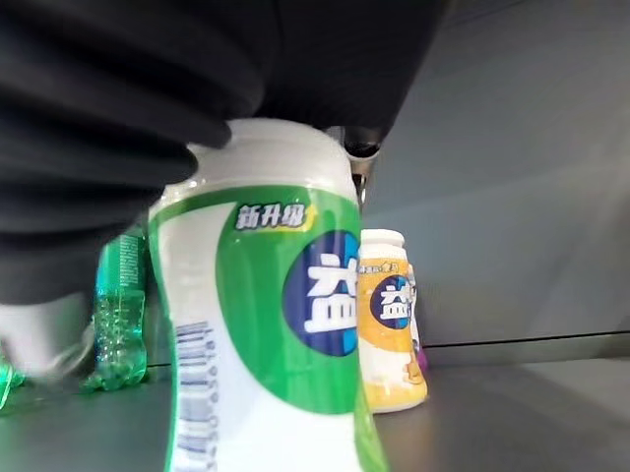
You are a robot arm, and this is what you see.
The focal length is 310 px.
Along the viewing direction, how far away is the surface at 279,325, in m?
The distance between the lens and the surface at 279,325 is 0.062 meters.
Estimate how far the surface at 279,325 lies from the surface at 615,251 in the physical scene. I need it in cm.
Going straight from the surface at 615,251 to the surface at 279,325 covers 31.1 centimeters.
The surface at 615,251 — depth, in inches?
The surface at 615,251 sits 9.5 inches from the camera.
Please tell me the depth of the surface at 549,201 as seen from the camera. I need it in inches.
The surface at 549,201 lies at roughly 10.4 inches from the camera.
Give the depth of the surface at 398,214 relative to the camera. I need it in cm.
Measured from the camera, the surface at 398,214 is 31.0 centimeters away.
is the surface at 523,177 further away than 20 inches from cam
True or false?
False
